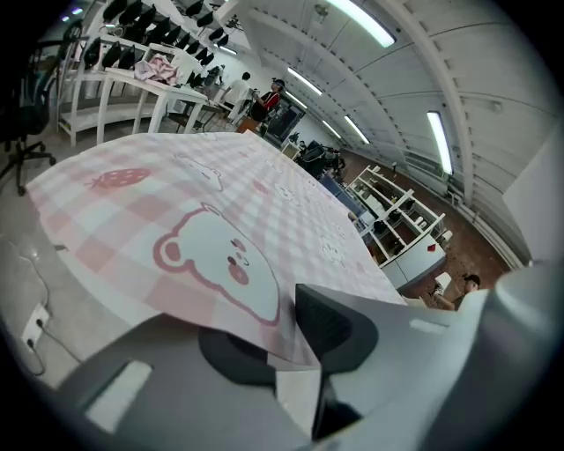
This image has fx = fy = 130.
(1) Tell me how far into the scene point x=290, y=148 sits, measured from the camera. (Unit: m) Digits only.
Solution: 4.71
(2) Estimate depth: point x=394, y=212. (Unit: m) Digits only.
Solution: 2.55
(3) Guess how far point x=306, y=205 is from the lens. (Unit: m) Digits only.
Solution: 0.35
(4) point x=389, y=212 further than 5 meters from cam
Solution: no
